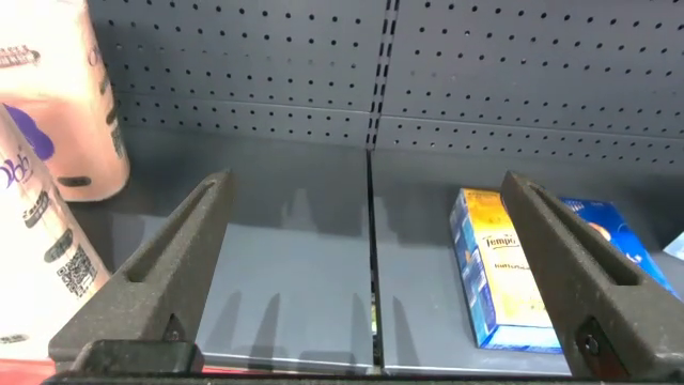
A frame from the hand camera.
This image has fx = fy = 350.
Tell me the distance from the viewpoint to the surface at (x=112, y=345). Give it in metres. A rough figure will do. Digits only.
0.06

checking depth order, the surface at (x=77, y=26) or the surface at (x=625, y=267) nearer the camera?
surface at (x=625, y=267)

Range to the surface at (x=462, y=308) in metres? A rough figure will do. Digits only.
0.32

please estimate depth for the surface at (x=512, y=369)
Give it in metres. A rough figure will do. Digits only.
0.29

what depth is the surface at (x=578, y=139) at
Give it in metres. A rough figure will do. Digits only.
0.49

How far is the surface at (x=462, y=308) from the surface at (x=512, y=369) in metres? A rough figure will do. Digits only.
0.06

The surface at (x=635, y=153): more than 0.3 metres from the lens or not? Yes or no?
Yes.

